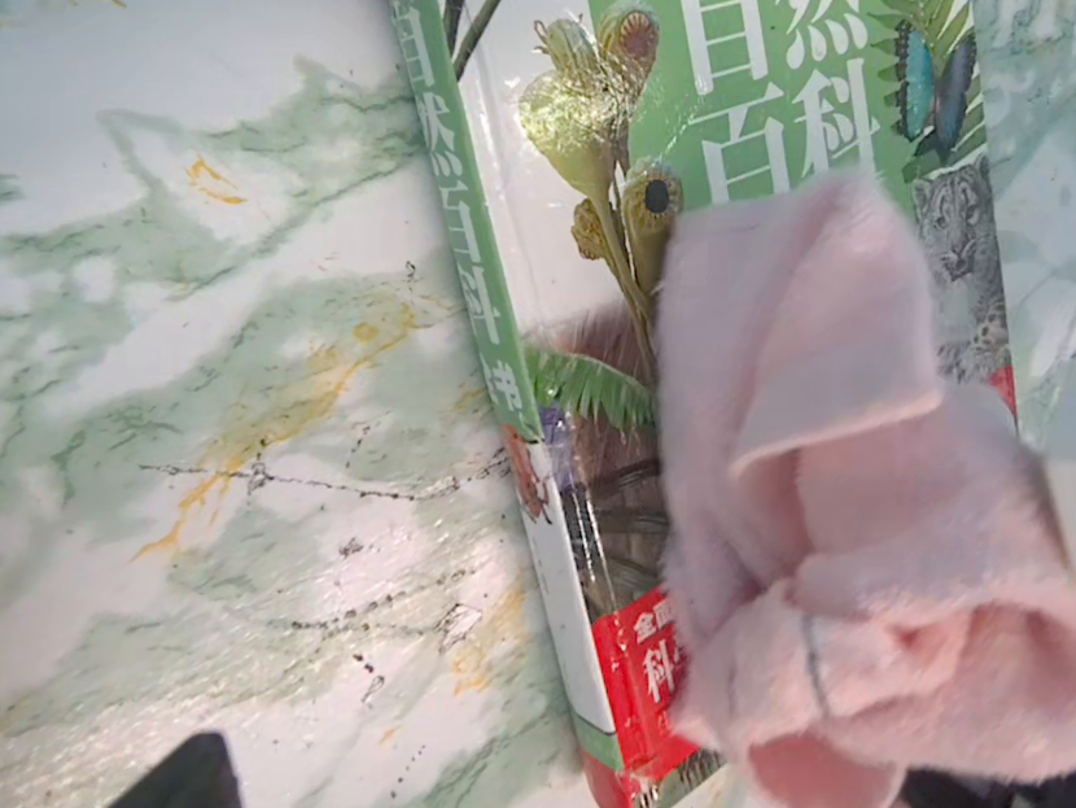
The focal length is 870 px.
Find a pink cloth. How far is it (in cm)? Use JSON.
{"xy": [825, 501], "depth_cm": 18.9}
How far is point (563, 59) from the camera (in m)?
0.205
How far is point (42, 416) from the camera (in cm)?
17.1
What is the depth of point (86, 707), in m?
0.179
